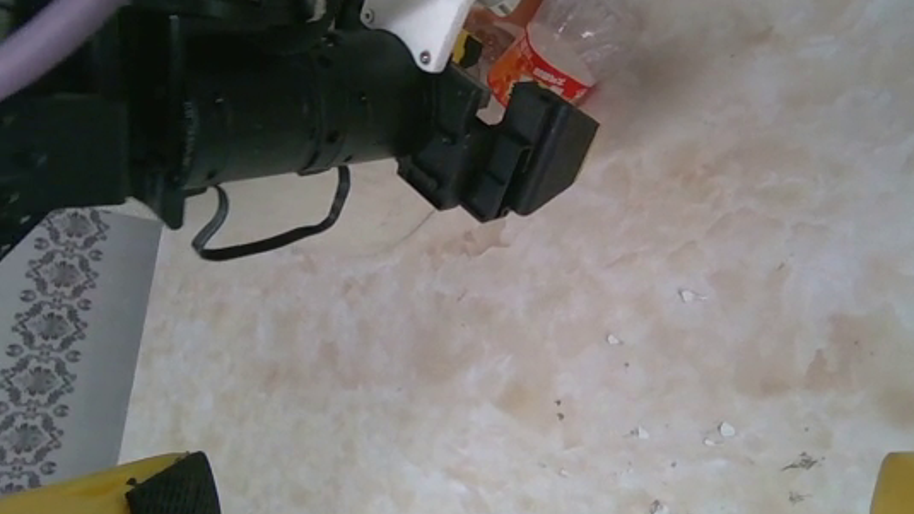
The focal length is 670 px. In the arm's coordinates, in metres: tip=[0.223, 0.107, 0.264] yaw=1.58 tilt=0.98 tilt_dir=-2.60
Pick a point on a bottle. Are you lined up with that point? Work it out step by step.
Bottle: at (576, 41)
Going straight down, the gripper lands at: (903, 477)
Offset right in the picture ≈ -0.142 m
Offset up in the picture ≈ 0.267 m
Picture right, in the arm's axes = (cos(yaw), sin(yaw)) = (cos(1.58), sin(1.58)) = (-0.009, 1.000)
Picture up, in the arm's axes = (-sin(yaw), cos(yaw)) = (-1.000, -0.009)
Move = offset right × picture right + offset up × picture up = -0.142 × (-0.009, 1.000) + 0.267 × (-1.000, -0.009) = (-0.266, -0.144) m
New position = tip + move = (0.223, 0.107) + (-0.266, -0.144) = (-0.043, -0.037) m
Distance to move = √((-0.266)² + (-0.144)²) = 0.302 m
Lined up (within 0.02 m)? 0.302 ≥ 0.02, so no
